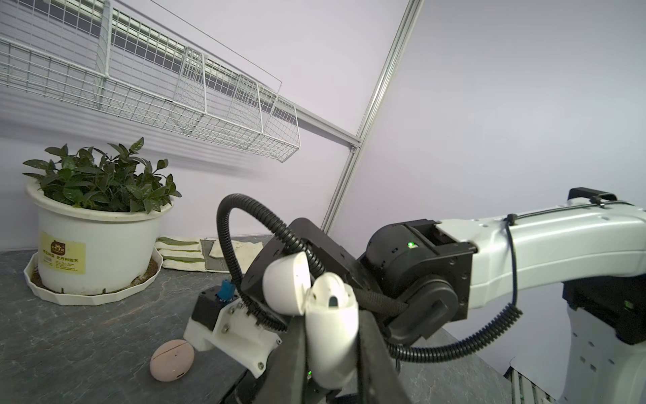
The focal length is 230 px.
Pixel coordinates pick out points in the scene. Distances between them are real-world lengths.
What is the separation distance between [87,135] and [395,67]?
3.028 ft

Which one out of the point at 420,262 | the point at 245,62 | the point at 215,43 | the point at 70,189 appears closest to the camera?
the point at 420,262

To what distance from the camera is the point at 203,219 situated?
611mm

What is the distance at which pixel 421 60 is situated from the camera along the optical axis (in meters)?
0.830

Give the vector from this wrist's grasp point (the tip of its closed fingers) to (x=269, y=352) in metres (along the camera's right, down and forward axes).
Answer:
(-0.051, 0.076, 0.106)

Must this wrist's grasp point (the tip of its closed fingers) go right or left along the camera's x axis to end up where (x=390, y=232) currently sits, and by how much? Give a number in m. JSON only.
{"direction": "right", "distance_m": 0.058}

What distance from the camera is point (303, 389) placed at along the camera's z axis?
71 mm

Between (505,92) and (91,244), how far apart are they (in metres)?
0.994

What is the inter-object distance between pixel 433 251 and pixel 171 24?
53.7 centimetres

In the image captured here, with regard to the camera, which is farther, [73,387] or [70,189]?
[70,189]

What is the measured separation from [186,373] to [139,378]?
0.051 metres

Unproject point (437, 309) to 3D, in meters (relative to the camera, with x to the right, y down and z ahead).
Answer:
(0.072, 0.068, 0.148)

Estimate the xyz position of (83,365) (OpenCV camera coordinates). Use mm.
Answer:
(-295, 188, 273)

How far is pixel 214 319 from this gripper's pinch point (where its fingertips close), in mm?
168

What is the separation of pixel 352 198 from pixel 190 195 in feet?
1.991

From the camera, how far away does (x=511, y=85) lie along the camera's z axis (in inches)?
26.06

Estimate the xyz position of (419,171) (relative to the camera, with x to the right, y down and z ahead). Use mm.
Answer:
(328, -91, 809)

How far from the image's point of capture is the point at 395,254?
17.7 centimetres

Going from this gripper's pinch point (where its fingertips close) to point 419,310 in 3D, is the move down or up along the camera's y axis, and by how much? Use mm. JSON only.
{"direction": "down", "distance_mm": 19}

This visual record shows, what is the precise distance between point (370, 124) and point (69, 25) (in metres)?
0.812

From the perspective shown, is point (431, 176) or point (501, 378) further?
point (431, 176)

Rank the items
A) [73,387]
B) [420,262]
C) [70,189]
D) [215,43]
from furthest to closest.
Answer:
[215,43], [70,189], [73,387], [420,262]

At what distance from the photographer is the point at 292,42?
0.580 metres

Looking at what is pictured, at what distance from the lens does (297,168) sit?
78.8cm

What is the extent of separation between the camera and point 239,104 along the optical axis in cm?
54.5

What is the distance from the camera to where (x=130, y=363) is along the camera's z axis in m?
0.292

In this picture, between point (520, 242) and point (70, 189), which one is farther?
point (70, 189)
